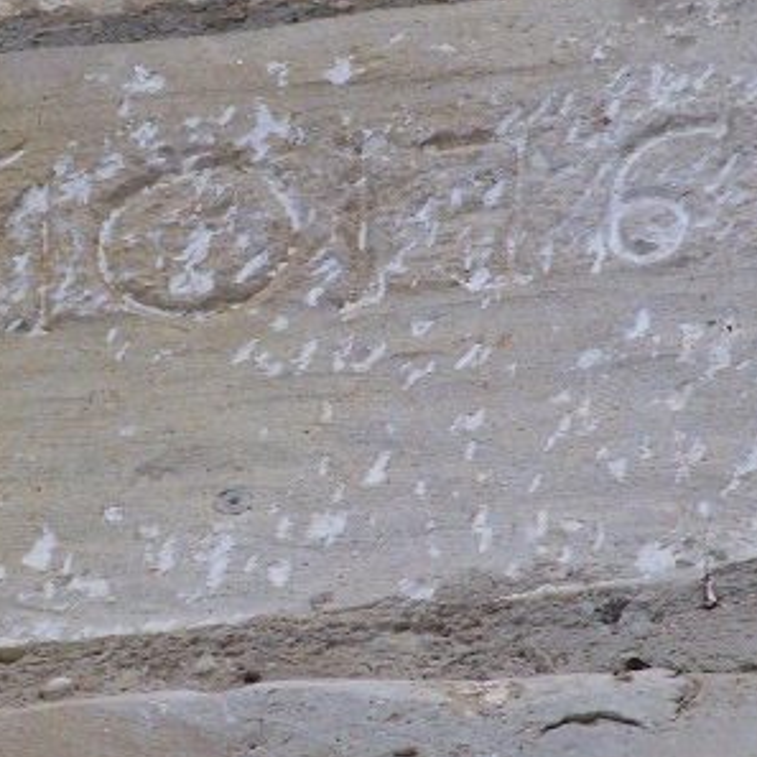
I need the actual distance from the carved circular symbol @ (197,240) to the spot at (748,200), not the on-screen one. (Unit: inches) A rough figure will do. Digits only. 8
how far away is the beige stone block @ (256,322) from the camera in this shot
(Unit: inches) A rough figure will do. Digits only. 37
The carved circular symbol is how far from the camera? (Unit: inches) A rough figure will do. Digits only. 38
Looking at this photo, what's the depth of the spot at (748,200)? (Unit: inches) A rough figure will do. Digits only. 37
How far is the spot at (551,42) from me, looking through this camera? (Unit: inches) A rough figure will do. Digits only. 38
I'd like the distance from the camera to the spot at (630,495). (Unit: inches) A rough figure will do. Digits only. 36
